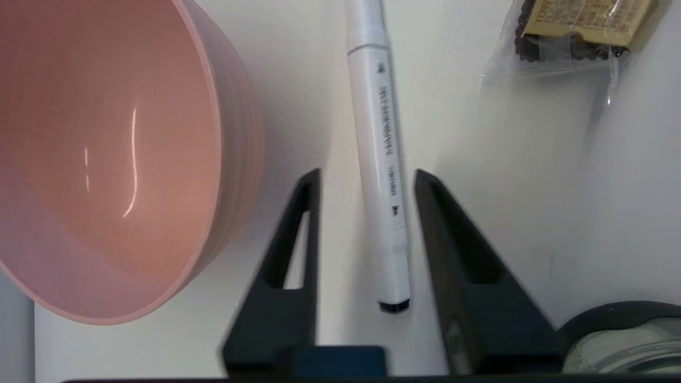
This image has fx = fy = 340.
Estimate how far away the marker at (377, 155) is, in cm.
17.0
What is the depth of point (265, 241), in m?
0.202
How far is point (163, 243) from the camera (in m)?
0.178
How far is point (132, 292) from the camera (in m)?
0.148
